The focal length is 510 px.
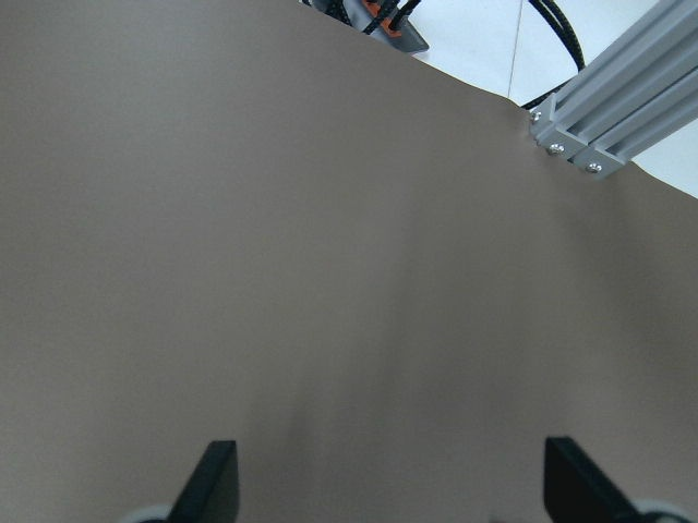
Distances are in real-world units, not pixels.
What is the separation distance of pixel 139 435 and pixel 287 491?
0.066 meters

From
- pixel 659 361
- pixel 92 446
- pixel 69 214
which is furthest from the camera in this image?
pixel 659 361

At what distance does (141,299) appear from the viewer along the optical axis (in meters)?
0.227

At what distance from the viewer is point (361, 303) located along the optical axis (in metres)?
0.265

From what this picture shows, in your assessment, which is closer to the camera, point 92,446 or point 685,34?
point 92,446

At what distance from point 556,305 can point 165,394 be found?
0.230 m

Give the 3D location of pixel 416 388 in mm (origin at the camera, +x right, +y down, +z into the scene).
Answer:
(34, 63, 256)

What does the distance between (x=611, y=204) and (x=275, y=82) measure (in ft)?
0.810

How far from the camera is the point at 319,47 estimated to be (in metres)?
0.317

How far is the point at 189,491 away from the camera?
0.116m

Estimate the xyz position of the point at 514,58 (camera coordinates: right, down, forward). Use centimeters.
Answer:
(15.9, -19.9, 48.9)

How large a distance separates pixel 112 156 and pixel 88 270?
0.061 m

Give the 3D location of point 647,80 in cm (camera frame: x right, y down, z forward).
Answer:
(16.8, -10.4, 28.5)

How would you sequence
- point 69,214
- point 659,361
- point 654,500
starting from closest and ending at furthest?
point 69,214 → point 654,500 → point 659,361

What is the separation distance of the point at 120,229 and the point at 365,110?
6.34 inches

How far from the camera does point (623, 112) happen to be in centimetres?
30.6

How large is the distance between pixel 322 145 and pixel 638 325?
234 mm

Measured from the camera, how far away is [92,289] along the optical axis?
22.2 centimetres

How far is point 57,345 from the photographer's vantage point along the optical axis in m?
0.208

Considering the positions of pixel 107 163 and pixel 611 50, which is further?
pixel 611 50

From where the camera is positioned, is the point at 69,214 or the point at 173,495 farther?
the point at 69,214

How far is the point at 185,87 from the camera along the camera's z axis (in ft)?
0.910

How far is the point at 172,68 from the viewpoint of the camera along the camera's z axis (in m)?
0.278
